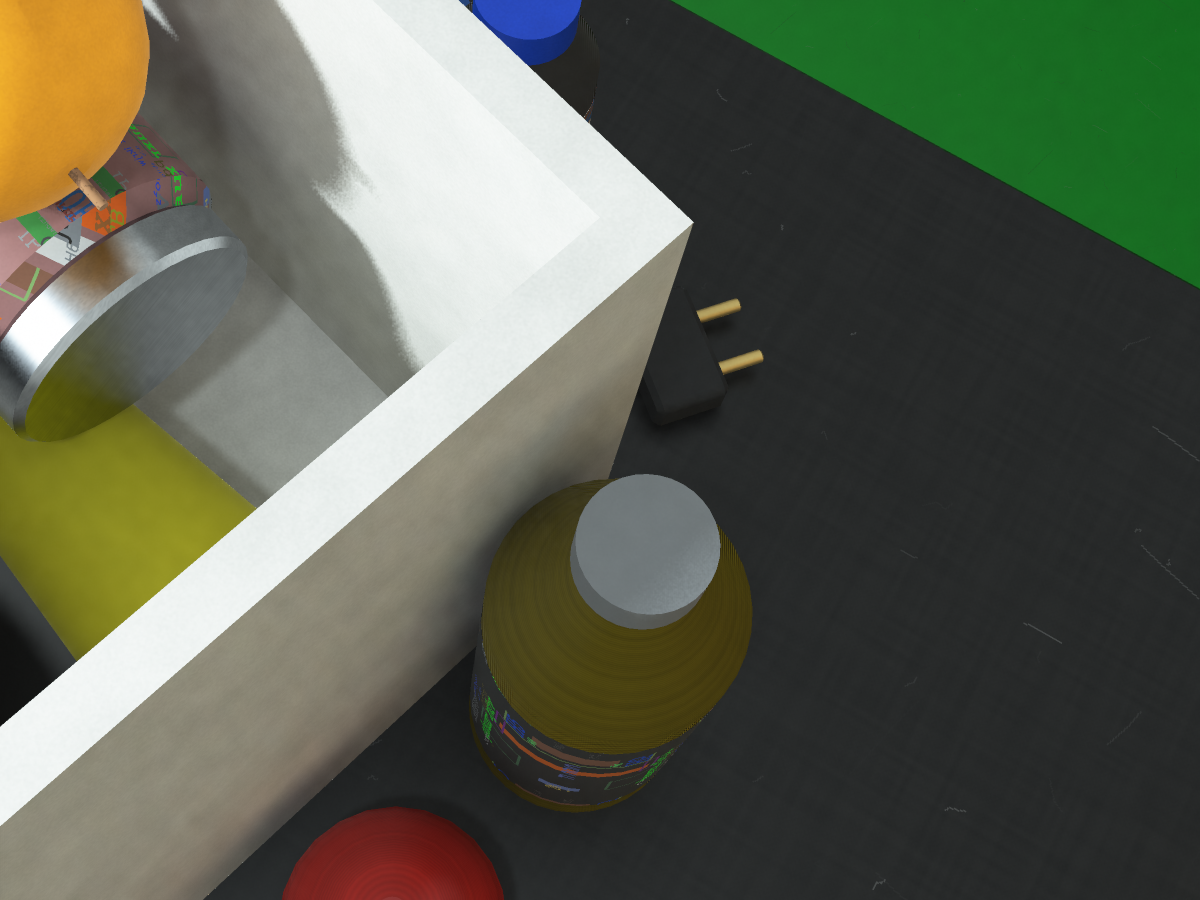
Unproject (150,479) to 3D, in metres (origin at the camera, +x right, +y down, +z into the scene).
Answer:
(-0.119, 0.008, 0.455)

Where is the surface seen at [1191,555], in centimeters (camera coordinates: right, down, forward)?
(19.1, 3.4, 55.2)

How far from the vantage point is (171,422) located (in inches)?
20.84

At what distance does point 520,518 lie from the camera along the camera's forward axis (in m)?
0.41

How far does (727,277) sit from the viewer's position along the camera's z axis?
0.57 meters

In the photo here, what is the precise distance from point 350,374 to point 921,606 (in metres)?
0.19

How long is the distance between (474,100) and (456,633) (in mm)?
186

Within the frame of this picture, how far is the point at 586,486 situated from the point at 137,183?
0.427ft

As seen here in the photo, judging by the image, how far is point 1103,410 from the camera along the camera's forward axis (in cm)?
56.6

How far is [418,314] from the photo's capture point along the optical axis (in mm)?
455

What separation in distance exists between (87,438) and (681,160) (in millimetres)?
227

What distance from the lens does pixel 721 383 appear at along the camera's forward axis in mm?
539

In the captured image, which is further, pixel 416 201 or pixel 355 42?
pixel 416 201

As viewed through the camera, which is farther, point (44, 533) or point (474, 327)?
point (44, 533)

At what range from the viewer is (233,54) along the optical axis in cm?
42.3

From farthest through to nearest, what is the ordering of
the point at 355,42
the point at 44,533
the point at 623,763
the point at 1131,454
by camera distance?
the point at 1131,454
the point at 44,533
the point at 623,763
the point at 355,42

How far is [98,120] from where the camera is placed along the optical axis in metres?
0.36
